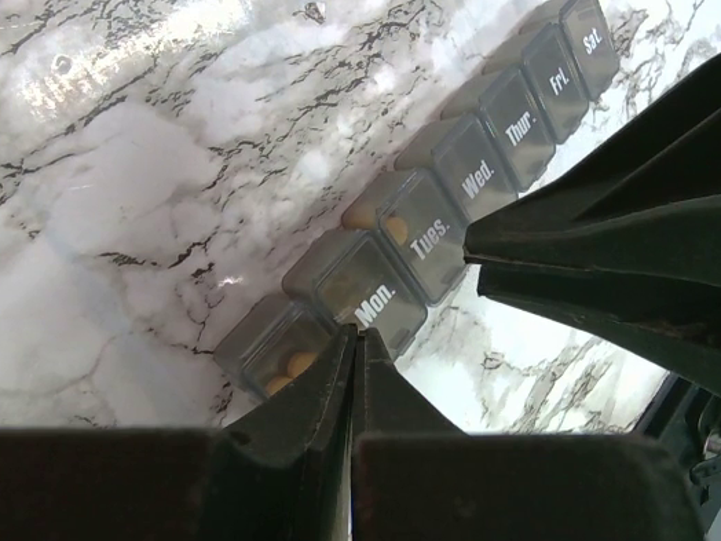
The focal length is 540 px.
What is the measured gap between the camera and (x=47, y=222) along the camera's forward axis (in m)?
0.13

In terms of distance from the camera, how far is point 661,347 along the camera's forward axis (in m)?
0.10

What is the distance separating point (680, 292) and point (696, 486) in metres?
0.35

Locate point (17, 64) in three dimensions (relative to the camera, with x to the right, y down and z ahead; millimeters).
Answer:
(-76, -46, 121)

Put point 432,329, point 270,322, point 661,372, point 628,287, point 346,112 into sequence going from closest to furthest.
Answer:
point 628,287, point 270,322, point 346,112, point 432,329, point 661,372

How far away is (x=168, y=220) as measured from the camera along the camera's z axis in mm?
144

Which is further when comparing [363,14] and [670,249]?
[363,14]

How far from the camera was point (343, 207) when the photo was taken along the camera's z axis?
17.6 cm

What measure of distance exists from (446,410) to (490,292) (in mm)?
86

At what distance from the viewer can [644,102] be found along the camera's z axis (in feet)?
0.93

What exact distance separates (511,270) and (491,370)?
102 mm

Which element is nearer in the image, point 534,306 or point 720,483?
point 534,306

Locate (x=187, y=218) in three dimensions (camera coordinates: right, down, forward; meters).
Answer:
(-0.047, -0.014, 0.147)

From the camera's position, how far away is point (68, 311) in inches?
5.20

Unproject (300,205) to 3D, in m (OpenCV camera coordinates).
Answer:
(-0.018, -0.020, 0.167)

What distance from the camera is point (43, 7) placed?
12.3cm

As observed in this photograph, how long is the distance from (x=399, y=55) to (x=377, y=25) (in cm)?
1.3

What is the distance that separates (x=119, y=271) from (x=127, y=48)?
0.06m

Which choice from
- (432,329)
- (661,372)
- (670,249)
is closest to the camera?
(670,249)

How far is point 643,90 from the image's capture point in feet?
0.92

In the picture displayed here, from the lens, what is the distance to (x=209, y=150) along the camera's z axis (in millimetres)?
148

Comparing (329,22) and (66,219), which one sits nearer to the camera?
(66,219)
